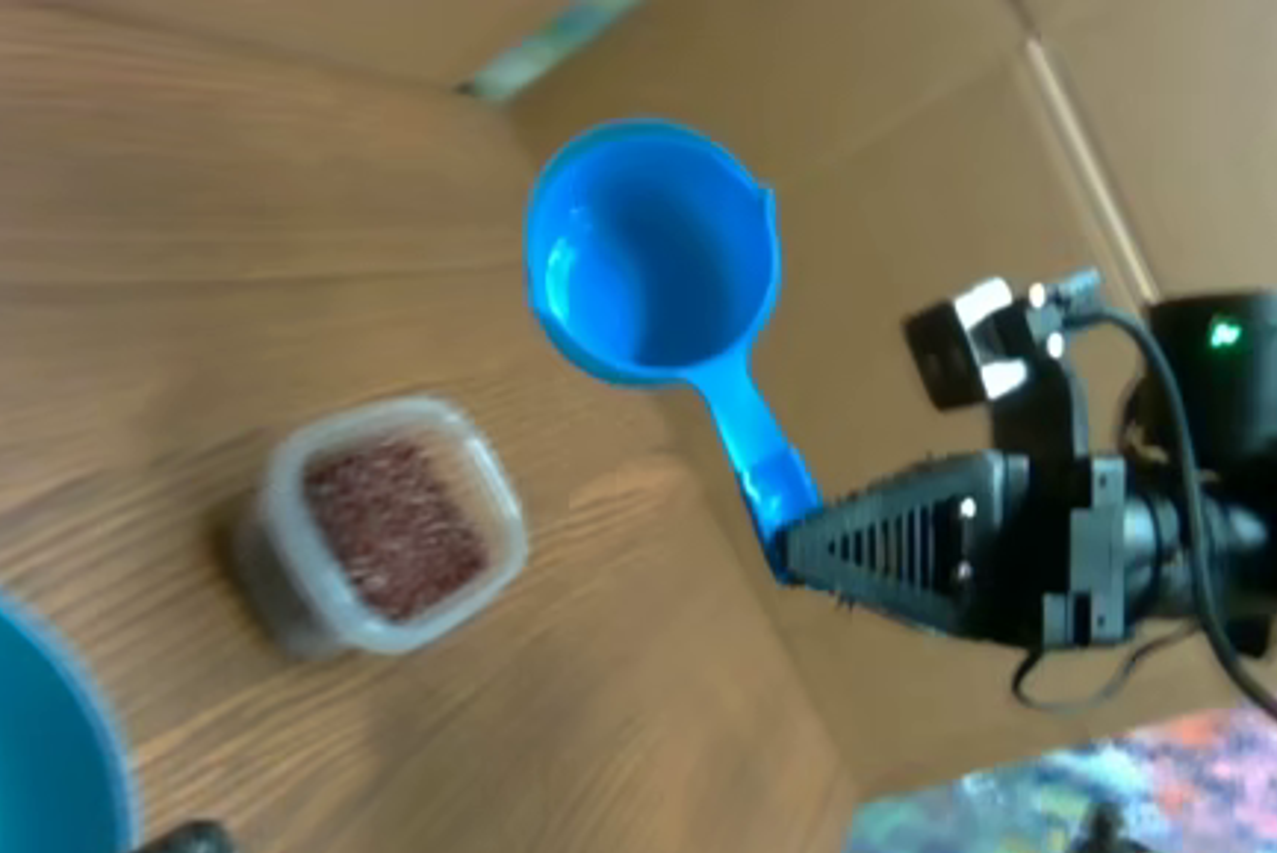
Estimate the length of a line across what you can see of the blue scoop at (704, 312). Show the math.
Physical size: about 7.5 cm
Edge pixels: (632, 386), (777, 239)
Size in pixels = sqrt((777 - 632)^2 + (386 - 239)^2) = 206 px
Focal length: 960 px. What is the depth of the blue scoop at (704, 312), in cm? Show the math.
Depth = focal length * physical size / size in pixels = 960 * 7.5 / 206 = 35.0 cm
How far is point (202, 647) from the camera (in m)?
0.44
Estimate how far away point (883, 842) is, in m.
1.01
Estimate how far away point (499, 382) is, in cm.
74.1
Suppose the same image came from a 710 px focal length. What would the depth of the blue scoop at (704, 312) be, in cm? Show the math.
Depth = focal length * physical size / size in pixels = 710 * 7.5 / 206 = 25.8 cm
